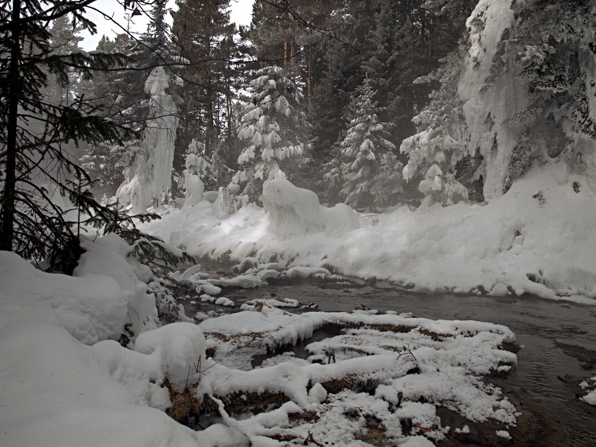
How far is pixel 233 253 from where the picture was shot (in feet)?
53.4

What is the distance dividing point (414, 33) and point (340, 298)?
19.0m

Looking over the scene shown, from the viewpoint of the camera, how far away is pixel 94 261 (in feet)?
13.2

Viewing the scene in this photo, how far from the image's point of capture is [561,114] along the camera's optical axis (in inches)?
466

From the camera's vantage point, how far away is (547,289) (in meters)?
9.20

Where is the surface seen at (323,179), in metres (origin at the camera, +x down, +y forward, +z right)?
(-2.75, 21.65, 1.60)

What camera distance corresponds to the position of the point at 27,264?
10.4ft

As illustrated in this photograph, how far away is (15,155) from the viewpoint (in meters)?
3.74

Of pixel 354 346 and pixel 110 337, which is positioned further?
pixel 354 346

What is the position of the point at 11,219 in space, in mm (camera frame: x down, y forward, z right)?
(-38, 3687, -3103)

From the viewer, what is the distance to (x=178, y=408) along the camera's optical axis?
8.88ft

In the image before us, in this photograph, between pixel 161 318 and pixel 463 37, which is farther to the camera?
pixel 463 37

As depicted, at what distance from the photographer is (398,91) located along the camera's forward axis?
21191mm

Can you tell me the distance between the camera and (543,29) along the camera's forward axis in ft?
37.0

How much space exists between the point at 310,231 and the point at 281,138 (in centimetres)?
668

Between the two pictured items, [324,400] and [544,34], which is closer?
[324,400]

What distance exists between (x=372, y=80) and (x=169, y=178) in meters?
13.6

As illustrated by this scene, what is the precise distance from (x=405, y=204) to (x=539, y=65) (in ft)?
27.2

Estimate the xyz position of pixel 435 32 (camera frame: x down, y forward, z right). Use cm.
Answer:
(-1208, 2193, 873)

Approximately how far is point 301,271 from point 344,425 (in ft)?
31.2

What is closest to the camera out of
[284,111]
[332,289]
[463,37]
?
[332,289]

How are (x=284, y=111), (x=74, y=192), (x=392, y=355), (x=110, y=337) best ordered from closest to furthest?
(x=110, y=337) < (x=74, y=192) < (x=392, y=355) < (x=284, y=111)

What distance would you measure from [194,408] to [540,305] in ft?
28.7
